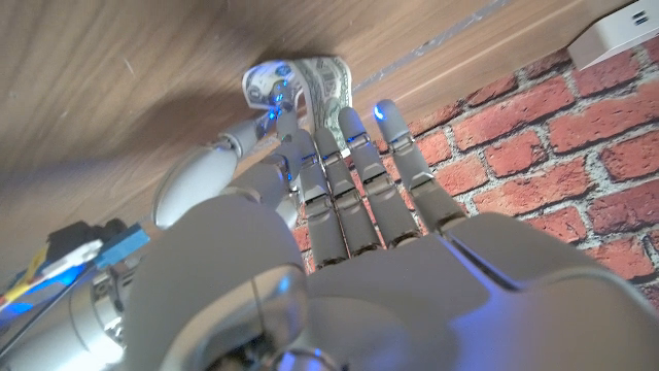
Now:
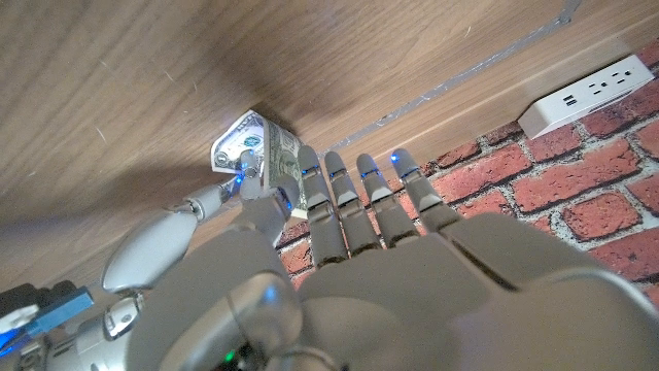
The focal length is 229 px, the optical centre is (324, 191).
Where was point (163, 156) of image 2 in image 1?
[192, 92]
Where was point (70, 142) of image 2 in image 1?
[100, 76]
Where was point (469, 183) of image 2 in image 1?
[500, 123]
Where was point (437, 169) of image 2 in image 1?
[465, 108]
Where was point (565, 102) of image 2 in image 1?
[634, 21]
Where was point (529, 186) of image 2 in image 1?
[568, 124]
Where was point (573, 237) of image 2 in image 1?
[607, 178]
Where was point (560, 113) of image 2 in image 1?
[624, 36]
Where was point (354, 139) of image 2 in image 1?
[388, 72]
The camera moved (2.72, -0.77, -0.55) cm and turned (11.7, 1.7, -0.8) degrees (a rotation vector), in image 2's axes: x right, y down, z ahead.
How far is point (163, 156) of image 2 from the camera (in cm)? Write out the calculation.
In image 1: (192, 92)
Lens distortion: small, but non-square pixels can throw off triangulation
Depth: about 19.0 cm
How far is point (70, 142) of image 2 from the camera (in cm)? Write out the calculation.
In image 1: (100, 76)
Lens distortion: small, but non-square pixels can throw off triangulation
Depth: about 15.0 cm
